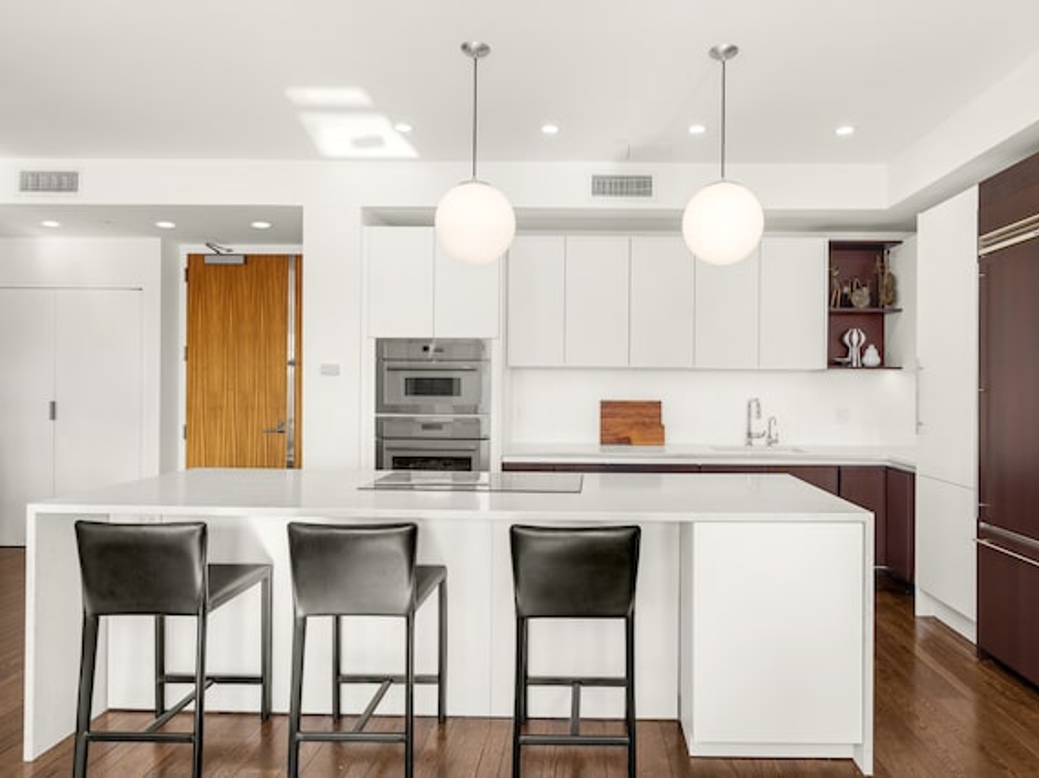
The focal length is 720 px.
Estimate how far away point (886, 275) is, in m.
5.031
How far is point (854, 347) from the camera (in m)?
5.113
